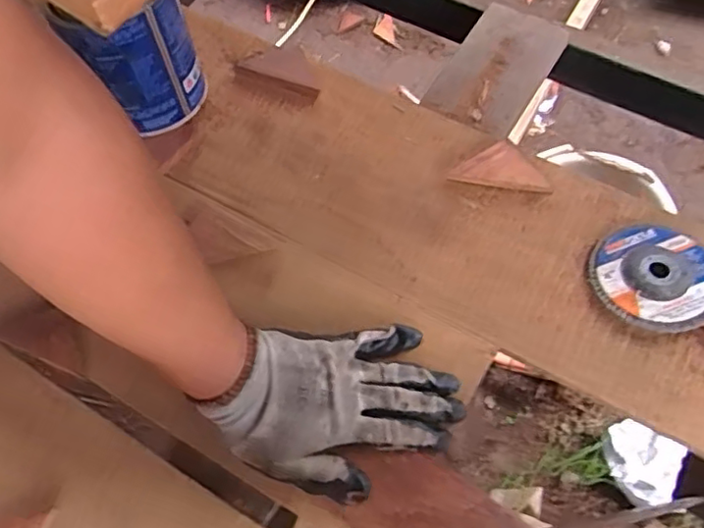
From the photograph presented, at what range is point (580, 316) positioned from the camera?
19.82 inches

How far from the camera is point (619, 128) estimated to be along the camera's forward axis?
1434 mm

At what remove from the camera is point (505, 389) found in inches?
47.86

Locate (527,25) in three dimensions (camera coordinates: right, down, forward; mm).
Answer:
(179, -244, 643)

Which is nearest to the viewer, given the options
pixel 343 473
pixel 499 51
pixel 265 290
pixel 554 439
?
pixel 343 473

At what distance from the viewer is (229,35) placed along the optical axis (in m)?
0.647

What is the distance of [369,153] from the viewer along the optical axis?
57.3cm

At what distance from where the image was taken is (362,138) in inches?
22.86

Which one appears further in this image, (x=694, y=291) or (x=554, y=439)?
(x=554, y=439)

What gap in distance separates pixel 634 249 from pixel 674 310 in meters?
0.058

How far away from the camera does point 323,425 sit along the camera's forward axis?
42.0 centimetres

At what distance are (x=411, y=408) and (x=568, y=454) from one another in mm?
826

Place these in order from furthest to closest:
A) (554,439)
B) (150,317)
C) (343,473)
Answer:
(554,439) → (343,473) → (150,317)

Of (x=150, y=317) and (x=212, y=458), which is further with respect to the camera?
(x=212, y=458)

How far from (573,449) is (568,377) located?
0.761 m

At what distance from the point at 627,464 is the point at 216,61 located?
95.3 centimetres

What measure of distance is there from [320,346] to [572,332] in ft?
0.659

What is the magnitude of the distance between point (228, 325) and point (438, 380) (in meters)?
0.169

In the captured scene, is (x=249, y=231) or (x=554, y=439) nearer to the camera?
(x=249, y=231)

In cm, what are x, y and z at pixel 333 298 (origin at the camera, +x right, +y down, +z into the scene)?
(-1.6, 2.9, 51.7)

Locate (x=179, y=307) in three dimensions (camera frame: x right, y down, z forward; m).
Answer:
(-0.098, 0.025, 0.347)

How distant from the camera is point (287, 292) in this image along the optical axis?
1.708ft

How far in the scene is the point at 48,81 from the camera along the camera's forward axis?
23.4 centimetres
